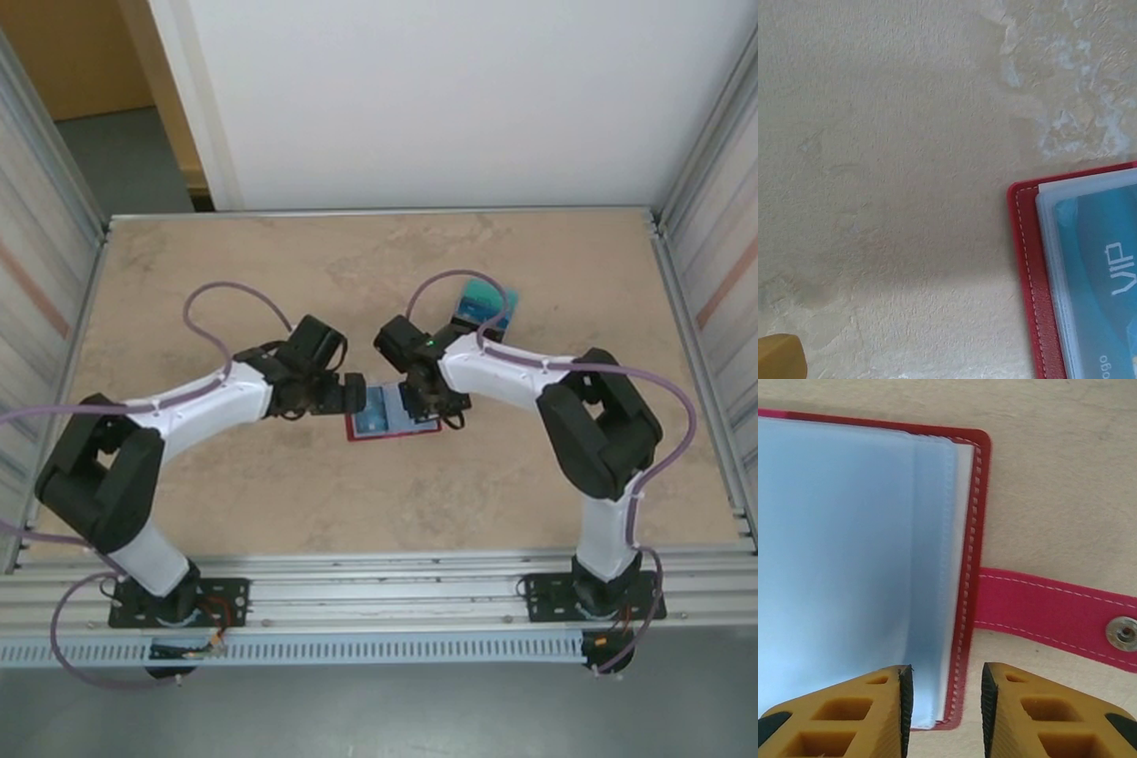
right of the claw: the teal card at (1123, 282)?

yes

